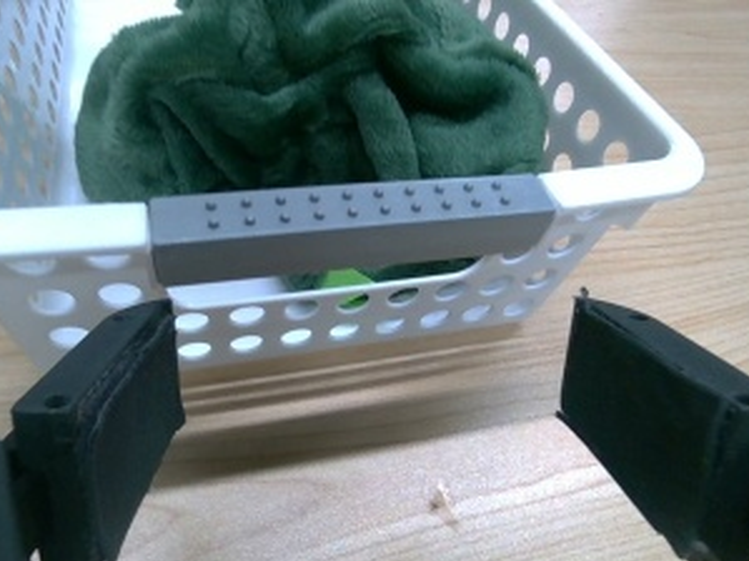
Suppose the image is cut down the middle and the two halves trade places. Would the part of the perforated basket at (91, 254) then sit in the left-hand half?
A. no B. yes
A.

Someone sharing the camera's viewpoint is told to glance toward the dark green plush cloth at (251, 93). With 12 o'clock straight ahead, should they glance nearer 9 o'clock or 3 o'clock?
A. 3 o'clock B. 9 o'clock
B.

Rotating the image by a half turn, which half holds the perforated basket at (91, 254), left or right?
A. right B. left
A.

